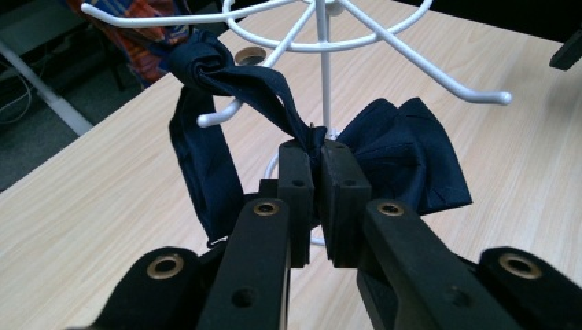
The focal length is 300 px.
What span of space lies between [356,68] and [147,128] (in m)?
0.30

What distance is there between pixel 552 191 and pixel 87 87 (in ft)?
5.58

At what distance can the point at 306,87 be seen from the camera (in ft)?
1.35

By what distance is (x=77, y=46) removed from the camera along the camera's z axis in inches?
62.49

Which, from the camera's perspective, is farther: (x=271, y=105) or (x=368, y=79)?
(x=368, y=79)

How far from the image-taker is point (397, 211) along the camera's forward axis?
0.08 metres

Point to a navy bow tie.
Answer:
[405,156]

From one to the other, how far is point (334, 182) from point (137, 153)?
1.138 feet

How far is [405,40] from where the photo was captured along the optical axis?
1.488 ft

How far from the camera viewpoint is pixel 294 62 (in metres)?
0.45

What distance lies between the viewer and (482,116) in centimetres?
35.7

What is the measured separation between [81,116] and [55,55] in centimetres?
52.0

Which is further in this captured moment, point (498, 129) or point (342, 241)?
point (498, 129)

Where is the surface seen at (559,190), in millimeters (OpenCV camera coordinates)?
(266, 25, 293)

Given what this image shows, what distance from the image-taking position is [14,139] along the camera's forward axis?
49.43 inches

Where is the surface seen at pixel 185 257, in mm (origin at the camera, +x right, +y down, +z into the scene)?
(-22, 20, 63)

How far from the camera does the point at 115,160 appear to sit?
36.3cm
